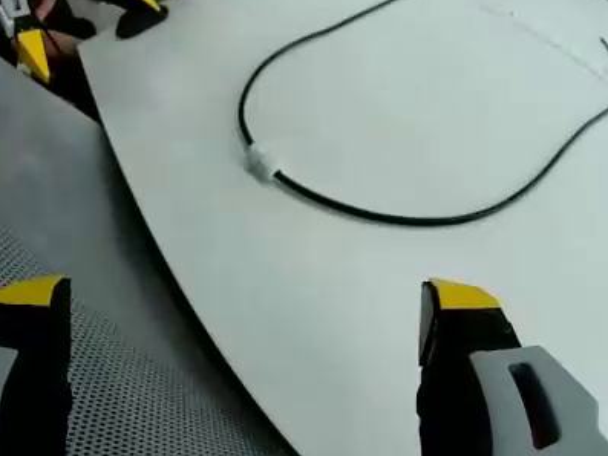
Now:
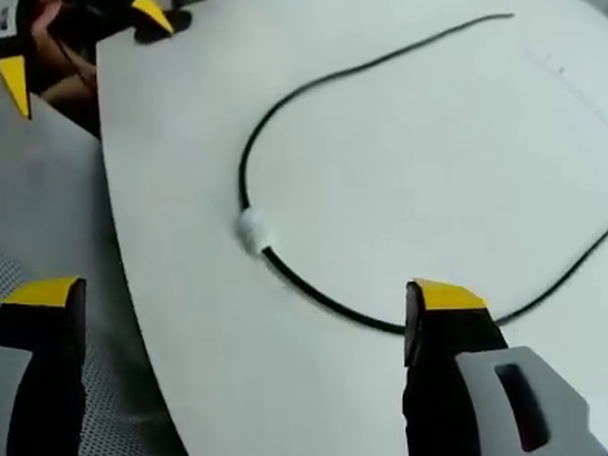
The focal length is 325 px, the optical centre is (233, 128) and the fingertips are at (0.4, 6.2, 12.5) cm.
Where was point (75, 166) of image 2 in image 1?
[81, 146]
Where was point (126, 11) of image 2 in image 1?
out of view
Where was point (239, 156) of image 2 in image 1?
[236, 107]
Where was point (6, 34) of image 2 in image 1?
[21, 13]
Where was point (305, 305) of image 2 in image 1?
[322, 213]
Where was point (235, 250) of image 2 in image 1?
[246, 178]
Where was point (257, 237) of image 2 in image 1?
[267, 165]
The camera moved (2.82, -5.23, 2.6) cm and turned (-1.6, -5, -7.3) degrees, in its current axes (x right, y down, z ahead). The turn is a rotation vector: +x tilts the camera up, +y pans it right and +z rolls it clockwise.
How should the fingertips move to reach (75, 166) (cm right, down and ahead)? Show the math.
Match in image 1: (81, 146)
Lens distortion: too large to triangulate
Depth by eye ≈ 30.8 cm
Right of the camera ≈ -16.3 cm
Down from the camera ≈ 4.0 cm
From the fingertips = (right, down, depth) - fingertips = (-16.3, 4.0, 30.8) - (0.4, 6.2, 12.5) = (-16.7, -2.2, 18.3) cm
Is that point where the fingertips would close? no
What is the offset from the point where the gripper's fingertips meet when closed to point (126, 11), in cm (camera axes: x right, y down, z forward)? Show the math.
Match in image 1: out of view, so can't triangulate
Depth by eye ≈ 27.0 cm
Right of the camera ≈ -9.7 cm
Down from the camera ≈ -10.6 cm
From the fingertips = (right, down, depth) - fingertips = (-9.7, -10.6, 27.0) - (0.4, 6.2, 12.5) = (-10.1, -16.8, 14.5) cm
Is that point where the fingertips would close? no
